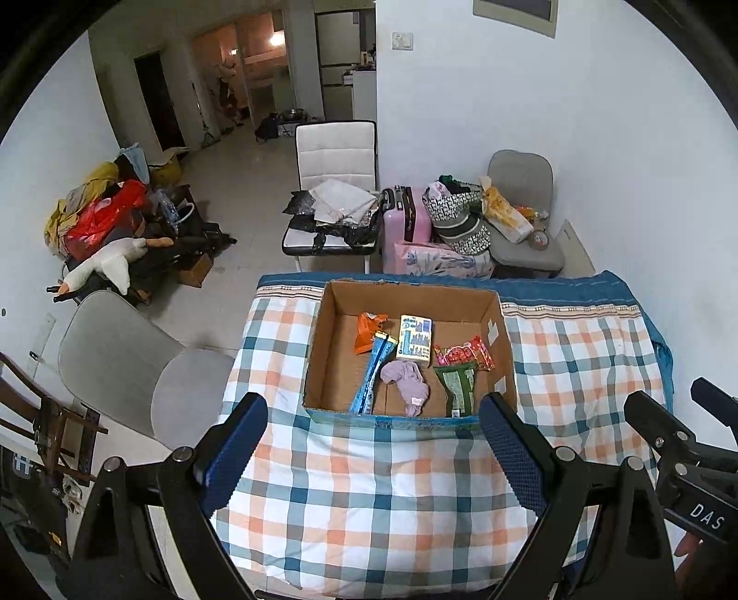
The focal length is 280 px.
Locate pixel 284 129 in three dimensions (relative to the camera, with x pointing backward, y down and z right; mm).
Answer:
(-2991, -2398, -1141)

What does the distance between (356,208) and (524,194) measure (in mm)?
867

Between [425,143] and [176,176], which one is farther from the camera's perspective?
[176,176]

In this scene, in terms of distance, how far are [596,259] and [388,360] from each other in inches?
41.20

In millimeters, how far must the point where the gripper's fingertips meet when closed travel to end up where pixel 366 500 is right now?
381

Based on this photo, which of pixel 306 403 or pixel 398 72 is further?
pixel 398 72

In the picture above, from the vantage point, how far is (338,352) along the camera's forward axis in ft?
1.835

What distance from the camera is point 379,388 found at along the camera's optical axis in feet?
1.695

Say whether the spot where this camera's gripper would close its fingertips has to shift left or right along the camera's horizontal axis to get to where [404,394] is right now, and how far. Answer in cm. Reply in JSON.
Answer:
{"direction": "right", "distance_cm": 5.8}

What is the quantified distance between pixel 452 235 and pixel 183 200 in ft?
6.549

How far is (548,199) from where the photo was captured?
3.936ft

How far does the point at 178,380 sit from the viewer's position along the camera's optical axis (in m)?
0.834

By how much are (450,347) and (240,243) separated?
1.841 metres

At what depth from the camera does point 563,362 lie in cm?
52.9

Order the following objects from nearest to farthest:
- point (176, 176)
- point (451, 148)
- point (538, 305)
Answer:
1. point (538, 305)
2. point (451, 148)
3. point (176, 176)

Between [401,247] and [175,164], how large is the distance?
329.2 centimetres

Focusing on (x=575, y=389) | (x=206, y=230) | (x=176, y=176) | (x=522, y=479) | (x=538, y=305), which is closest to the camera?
(x=522, y=479)

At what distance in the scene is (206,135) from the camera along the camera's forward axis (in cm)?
324.4

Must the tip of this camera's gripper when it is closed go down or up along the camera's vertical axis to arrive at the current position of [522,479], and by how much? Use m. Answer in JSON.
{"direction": "down", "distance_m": 0.019}

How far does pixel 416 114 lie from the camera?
3.462 feet

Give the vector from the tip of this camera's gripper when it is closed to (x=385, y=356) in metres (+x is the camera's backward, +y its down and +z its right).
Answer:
(-0.376, 0.041, 0.025)

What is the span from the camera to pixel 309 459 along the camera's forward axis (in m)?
0.431

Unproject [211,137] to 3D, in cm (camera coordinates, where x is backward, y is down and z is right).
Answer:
(-331.3, -280.5, -256.1)

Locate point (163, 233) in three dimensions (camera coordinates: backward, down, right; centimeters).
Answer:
(-155.2, -57.5, -148.3)

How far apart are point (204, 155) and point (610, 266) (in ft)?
14.908

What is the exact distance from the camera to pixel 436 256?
1262 millimetres

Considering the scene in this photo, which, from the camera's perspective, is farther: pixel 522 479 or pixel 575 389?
pixel 575 389
